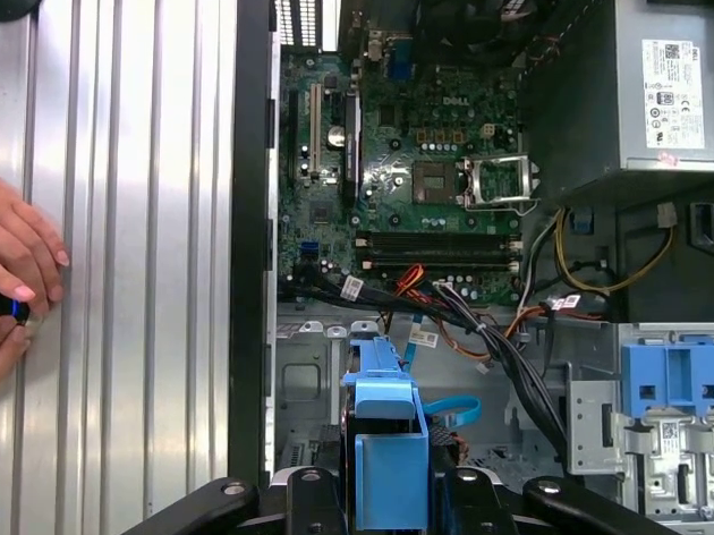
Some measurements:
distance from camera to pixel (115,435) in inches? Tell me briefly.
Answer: Depth: 16.5 inches.
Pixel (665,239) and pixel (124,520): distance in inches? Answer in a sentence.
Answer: They're about 21.9 inches apart.
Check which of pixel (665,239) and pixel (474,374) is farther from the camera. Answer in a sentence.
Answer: Pixel (474,374) is further away.
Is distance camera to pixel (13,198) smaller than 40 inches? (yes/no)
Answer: yes
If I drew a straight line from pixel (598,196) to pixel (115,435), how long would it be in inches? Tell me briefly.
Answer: About 19.5 inches.
